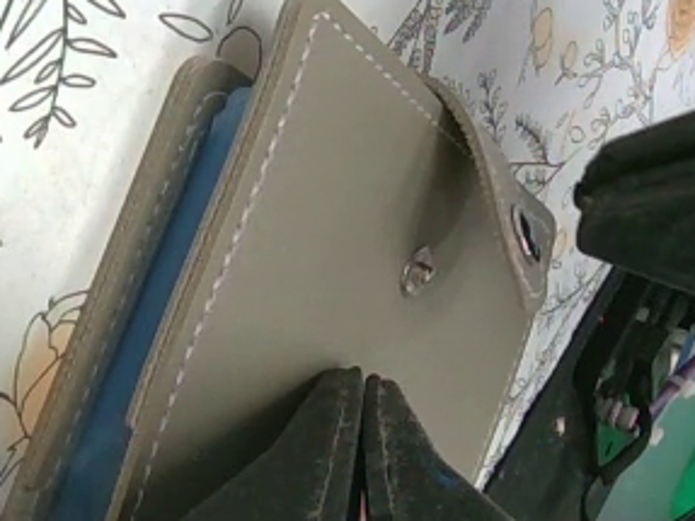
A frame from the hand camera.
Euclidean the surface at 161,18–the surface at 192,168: 0.8 inches
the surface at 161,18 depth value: 4.5 inches
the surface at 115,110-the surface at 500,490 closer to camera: the surface at 115,110
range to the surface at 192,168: 4.8 inches
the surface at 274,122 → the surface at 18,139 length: 1.2 inches
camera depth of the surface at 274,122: 4.5 inches
